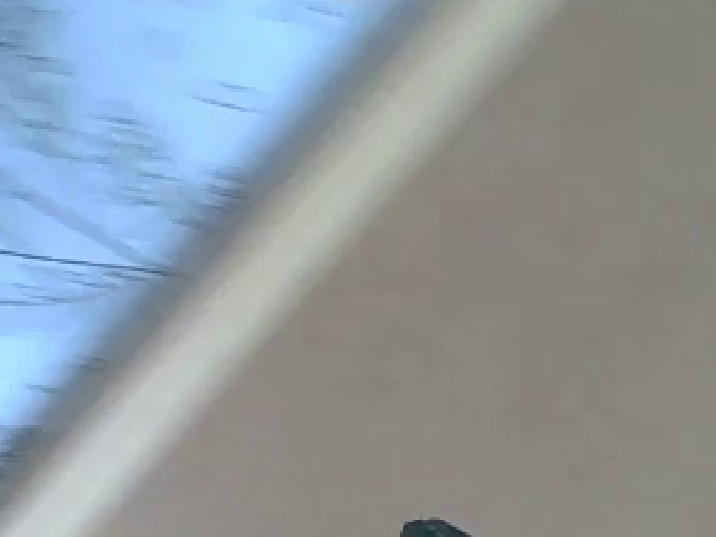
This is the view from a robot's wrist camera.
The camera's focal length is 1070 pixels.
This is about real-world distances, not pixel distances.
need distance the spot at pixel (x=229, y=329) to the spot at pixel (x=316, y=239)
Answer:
27 millimetres
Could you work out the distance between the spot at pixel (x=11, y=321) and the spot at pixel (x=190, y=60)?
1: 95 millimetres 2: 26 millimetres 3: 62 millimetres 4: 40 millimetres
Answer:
3
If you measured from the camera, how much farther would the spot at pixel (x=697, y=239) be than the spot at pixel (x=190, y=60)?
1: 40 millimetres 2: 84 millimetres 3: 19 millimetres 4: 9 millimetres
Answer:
2
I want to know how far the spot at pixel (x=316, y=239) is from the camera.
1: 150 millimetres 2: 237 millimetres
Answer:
2
